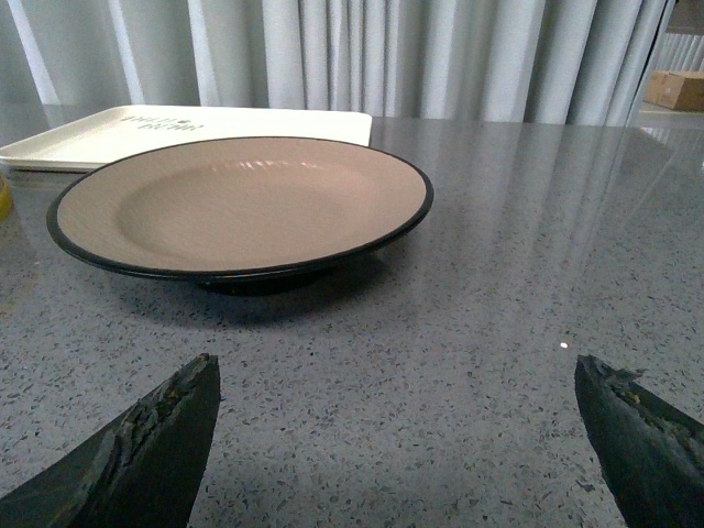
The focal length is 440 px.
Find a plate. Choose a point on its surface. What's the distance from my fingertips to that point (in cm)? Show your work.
Where the fingertips would meet: at (386, 367), depth ~ 10.0 cm
Plate: at (243, 202), depth ~ 32.4 cm
Ahead = object depth - fingertip depth = 32.4 - 10.0 = 22.4 cm
Right of the fingertips ~ -8.8 cm
Down from the fingertips ~ -7.2 cm
Total distance = sqrt(ahead**2 + right**2 + down**2) = sqrt(22.4**2 + (-8.8)**2 + (-7.2)**2) = 25.1 cm
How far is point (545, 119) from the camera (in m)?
0.694
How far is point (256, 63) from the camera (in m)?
0.688
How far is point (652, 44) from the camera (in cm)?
62.1
